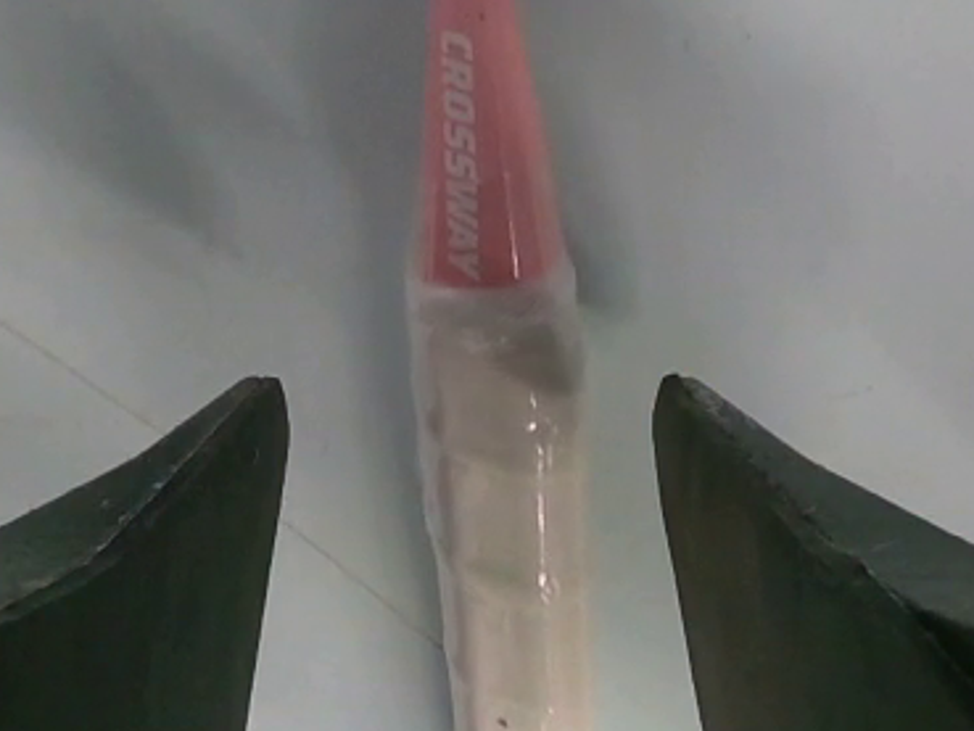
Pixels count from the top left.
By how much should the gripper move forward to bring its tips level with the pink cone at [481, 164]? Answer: ~2 centimetres
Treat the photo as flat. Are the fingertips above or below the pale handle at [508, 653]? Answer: above
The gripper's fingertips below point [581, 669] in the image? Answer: no
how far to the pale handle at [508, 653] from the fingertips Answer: ~5 centimetres
